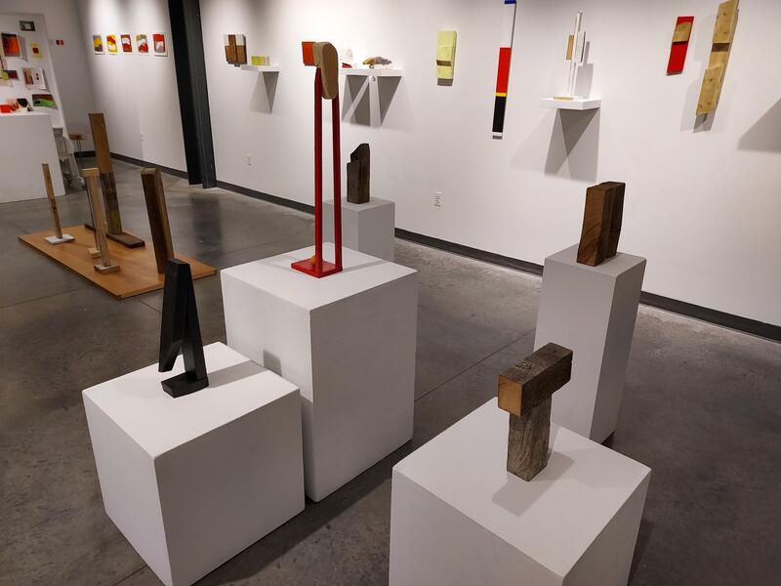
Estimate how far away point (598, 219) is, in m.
2.125
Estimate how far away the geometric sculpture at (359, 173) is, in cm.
281.0
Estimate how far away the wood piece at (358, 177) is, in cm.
281.0
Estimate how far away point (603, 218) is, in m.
2.125
